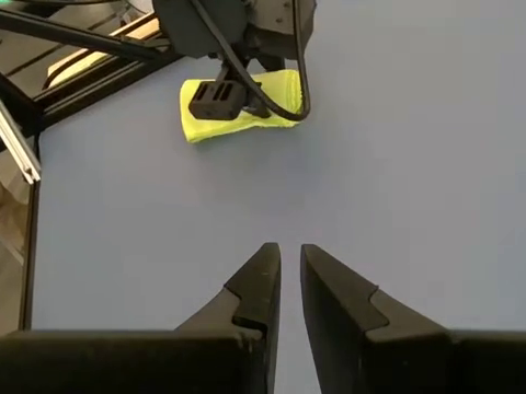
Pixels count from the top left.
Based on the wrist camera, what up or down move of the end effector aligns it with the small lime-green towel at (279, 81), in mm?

Estimate: 40 millimeters up.

